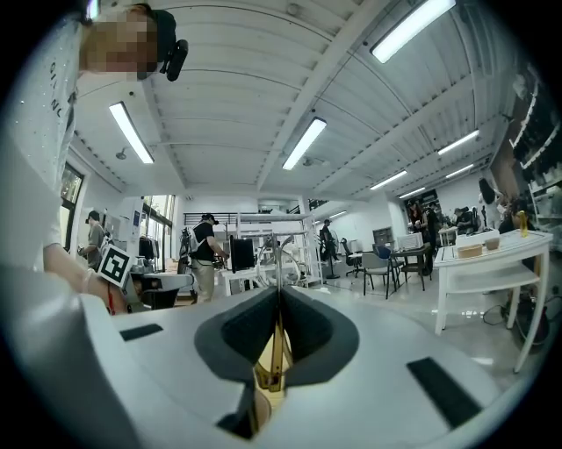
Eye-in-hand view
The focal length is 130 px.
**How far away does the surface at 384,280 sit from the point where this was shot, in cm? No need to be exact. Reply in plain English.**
The z-distance from the camera to the surface at 384,280 is 207 centimeters.

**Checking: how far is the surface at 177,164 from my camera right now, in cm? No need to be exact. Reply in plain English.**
Seen from the camera, the surface at 177,164 lies at a depth of 222 centimeters.

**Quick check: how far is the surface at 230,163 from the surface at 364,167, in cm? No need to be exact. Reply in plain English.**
A string stretched from the surface at 230,163 to the surface at 364,167 would measure 332 centimeters.

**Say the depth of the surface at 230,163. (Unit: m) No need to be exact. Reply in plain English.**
From the lens, the surface at 230,163 is about 2.60 meters away.

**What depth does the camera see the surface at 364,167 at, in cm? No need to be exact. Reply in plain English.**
Relative to the camera, the surface at 364,167 sits at a depth of 301 centimeters.

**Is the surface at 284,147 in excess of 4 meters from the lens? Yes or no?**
No.

